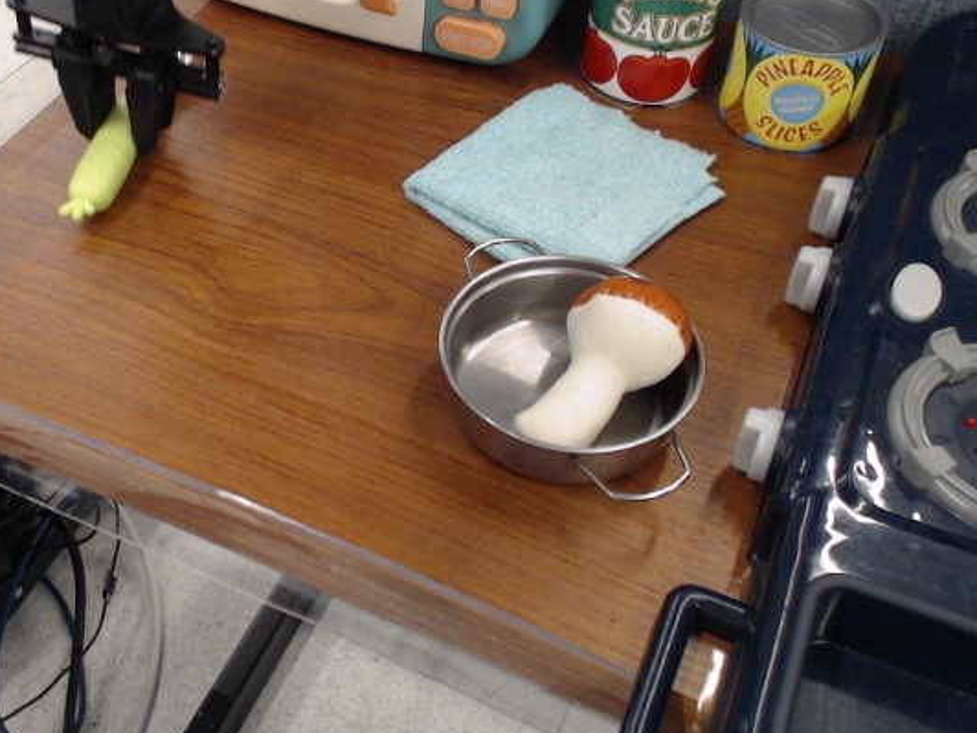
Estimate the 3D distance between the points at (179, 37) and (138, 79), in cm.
2.7
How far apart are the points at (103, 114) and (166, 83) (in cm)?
5.5
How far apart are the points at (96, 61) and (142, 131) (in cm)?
3.8
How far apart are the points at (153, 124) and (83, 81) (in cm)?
3.7
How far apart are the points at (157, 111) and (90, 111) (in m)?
0.04
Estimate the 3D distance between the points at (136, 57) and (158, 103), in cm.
2.4
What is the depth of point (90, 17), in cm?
49.3
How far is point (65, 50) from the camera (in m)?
0.51
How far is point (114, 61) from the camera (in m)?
0.52
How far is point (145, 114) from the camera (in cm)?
52.4
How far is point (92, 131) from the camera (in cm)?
54.6
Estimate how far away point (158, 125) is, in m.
0.53
